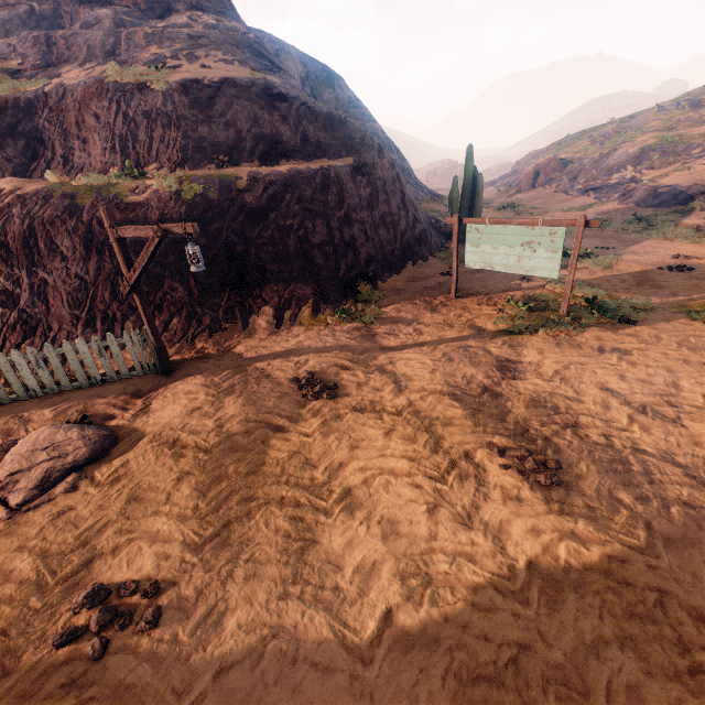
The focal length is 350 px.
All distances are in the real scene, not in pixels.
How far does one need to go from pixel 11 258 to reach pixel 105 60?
584 inches

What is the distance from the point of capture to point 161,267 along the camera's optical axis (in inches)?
340

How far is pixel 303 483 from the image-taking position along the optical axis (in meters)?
4.41

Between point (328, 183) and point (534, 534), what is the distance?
1122 cm

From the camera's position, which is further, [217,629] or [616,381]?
[616,381]

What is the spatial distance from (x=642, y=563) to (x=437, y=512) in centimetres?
184

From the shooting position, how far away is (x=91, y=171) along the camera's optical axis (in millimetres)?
11359

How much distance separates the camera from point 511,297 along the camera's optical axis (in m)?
8.92

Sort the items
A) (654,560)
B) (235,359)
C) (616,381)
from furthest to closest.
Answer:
(235,359) → (616,381) → (654,560)

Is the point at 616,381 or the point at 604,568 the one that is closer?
the point at 604,568

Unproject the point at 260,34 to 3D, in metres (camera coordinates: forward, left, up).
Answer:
(22.83, 5.96, 20.58)

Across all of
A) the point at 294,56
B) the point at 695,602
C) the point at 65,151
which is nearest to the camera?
the point at 695,602

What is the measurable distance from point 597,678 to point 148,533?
429 cm

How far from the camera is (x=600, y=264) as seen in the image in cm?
1166

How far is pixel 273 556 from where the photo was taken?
356 centimetres

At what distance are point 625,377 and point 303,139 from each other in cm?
1299

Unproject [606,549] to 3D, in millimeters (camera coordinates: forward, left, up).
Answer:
(3350, -2413, -1868)

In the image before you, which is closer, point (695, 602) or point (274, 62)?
point (695, 602)

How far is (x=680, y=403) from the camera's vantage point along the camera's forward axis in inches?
207

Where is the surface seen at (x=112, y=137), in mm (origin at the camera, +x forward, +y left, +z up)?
(11555, 7854, 7059)

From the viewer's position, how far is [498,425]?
5.08 m

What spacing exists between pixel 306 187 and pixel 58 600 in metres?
10.7

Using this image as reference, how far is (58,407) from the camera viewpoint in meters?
6.14
